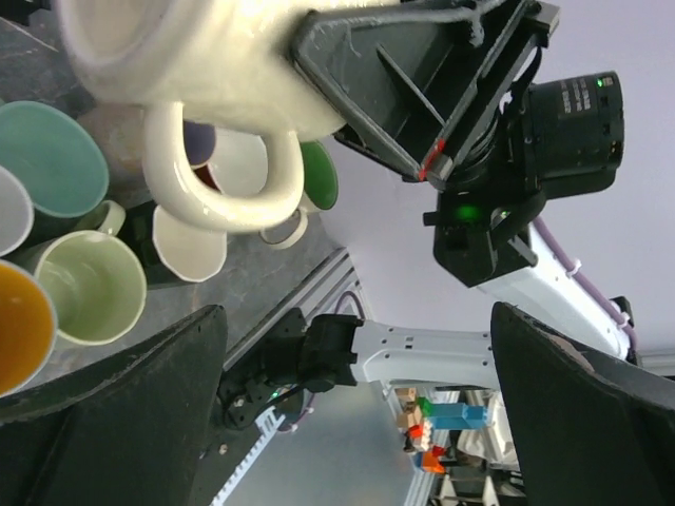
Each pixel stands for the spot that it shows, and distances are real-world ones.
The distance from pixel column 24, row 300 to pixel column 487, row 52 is 309 mm.
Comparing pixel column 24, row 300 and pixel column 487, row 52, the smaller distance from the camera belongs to pixel column 487, row 52.
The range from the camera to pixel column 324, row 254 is 812 mm.
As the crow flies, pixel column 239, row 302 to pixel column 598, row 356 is 554 mm.
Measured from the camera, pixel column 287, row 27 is 135 mm away.
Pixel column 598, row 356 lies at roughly 92 mm from the camera.
